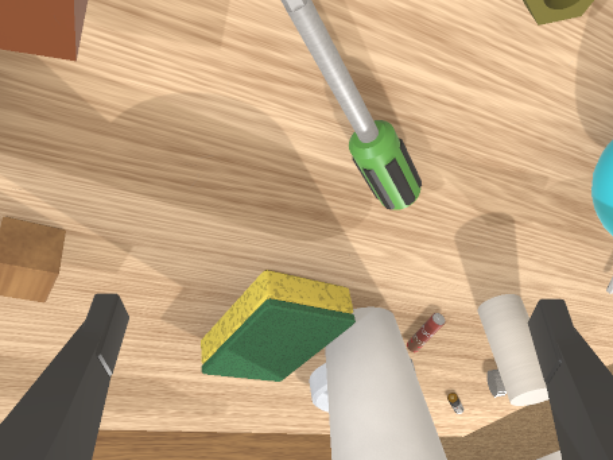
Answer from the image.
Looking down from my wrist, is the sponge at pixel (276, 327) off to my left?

Yes

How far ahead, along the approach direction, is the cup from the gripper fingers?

7.1 centimeters

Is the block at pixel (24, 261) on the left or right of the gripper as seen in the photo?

Left

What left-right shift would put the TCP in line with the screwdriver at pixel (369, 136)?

Right 1.7 centimeters

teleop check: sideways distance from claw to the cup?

Right 3.6 centimeters

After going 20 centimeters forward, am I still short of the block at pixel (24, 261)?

No

